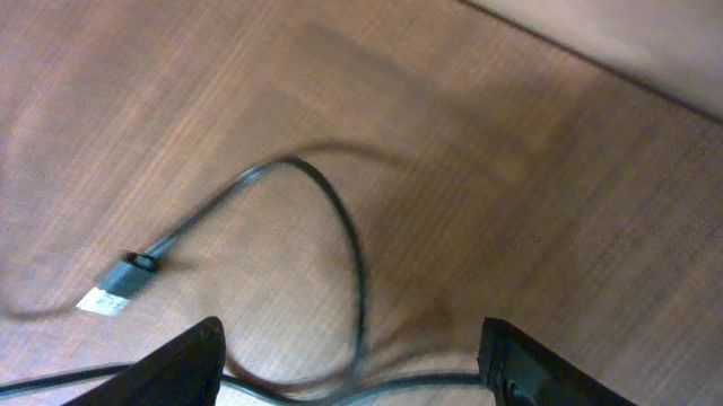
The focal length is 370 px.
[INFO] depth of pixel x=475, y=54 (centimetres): 13
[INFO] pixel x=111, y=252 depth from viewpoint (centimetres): 15
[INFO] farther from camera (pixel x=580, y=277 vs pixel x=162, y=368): pixel x=580, y=277
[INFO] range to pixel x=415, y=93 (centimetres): 13
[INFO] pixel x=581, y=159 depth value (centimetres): 12
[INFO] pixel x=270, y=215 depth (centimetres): 14
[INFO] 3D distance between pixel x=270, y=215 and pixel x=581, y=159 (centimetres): 11
